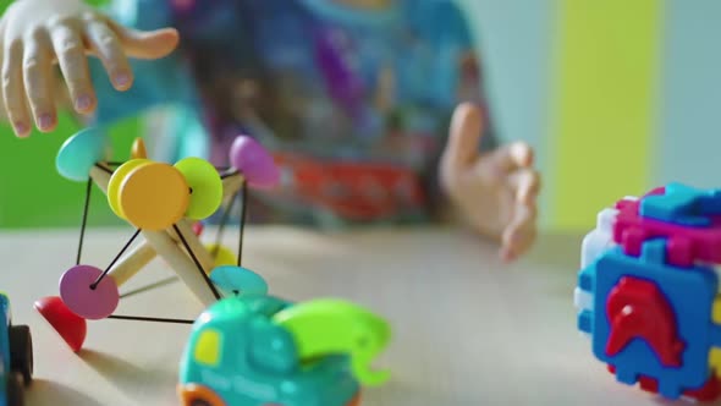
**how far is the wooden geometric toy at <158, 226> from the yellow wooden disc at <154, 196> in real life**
18 mm

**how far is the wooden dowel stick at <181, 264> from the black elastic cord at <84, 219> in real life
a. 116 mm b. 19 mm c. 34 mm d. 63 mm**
d. 63 mm

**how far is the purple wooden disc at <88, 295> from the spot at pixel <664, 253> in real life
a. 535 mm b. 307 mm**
b. 307 mm

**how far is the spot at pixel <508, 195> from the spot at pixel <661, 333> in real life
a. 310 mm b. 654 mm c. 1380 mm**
a. 310 mm

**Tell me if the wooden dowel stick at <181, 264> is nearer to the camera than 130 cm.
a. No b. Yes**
b. Yes

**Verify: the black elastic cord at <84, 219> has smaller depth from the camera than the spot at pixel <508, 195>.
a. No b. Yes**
b. Yes

